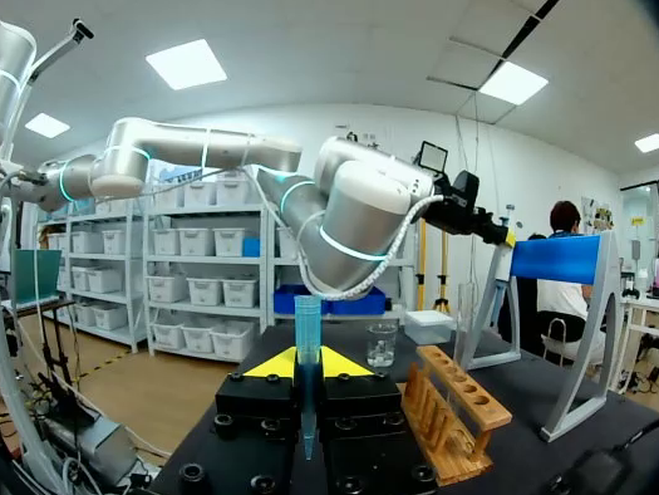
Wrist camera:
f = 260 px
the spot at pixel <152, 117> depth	2.40 metres
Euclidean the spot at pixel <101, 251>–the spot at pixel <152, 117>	1.72 metres
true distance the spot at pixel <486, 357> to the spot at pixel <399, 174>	0.44 metres
